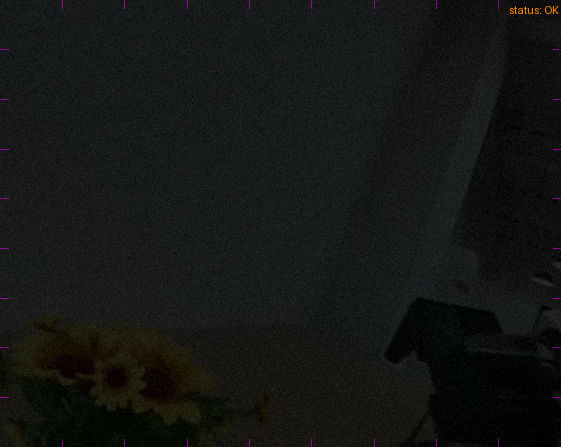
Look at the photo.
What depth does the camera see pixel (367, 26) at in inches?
35.0 inches
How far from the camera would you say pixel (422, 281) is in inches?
48.3 inches
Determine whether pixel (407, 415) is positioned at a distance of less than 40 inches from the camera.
yes
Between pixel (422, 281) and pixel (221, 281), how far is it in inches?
33.7 inches
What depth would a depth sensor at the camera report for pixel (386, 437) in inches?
17.1 inches
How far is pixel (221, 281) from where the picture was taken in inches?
29.8 inches
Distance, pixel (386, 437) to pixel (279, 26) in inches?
32.5 inches
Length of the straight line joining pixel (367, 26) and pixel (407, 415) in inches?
40.6 inches
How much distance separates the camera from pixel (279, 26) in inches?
27.1 inches
